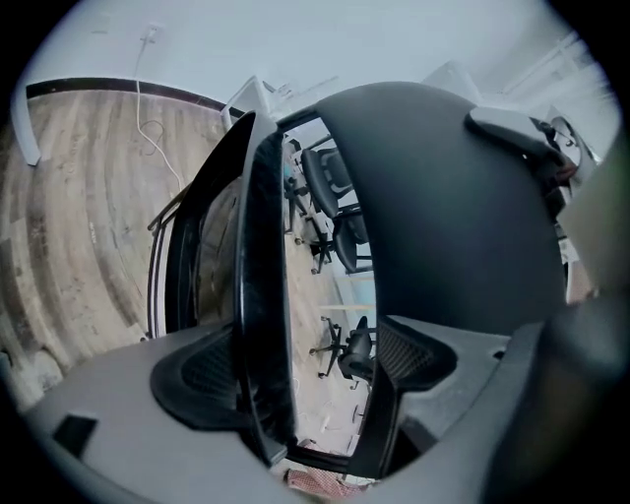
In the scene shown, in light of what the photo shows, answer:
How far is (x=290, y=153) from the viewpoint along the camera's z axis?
173.3 centimetres

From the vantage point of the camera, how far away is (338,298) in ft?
7.086

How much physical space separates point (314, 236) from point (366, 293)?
1525mm

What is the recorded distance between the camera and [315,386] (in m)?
1.240

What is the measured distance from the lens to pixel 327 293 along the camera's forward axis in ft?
6.173

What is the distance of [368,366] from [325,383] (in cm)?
78.5

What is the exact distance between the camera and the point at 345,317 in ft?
7.381

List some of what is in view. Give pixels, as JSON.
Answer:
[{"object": "dark dome", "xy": [443, 217]}]

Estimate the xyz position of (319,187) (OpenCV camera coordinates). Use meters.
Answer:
(0.039, -0.422, 0.966)

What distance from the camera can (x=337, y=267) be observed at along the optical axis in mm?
2233

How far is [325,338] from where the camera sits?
1.611 m

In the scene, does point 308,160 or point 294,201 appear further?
point 294,201

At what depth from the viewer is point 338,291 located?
2196 mm

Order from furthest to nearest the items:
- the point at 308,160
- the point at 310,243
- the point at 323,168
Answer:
the point at 310,243, the point at 323,168, the point at 308,160

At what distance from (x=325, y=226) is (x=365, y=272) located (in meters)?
0.986

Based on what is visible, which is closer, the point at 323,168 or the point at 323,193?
the point at 323,193

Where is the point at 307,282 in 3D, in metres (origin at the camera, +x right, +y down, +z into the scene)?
(-0.065, 0.349, 1.545)

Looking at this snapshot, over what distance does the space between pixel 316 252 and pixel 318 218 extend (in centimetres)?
50.3
